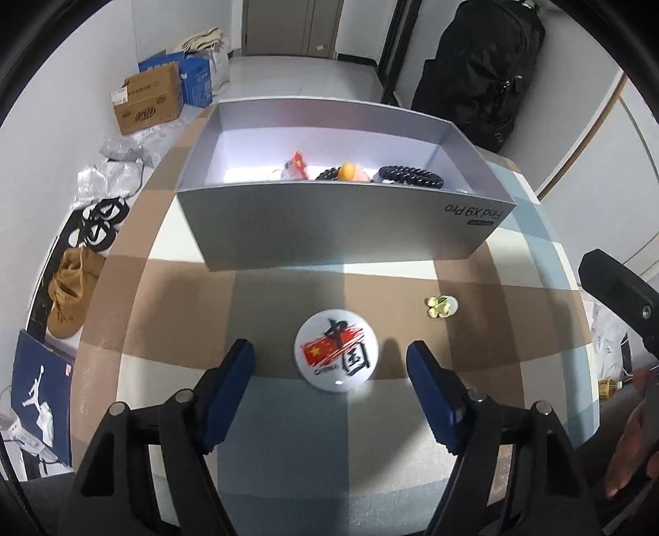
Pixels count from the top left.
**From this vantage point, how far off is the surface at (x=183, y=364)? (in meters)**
0.110 m

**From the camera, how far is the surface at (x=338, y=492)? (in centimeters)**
9.1 cm

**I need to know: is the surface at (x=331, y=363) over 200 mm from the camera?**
Nope

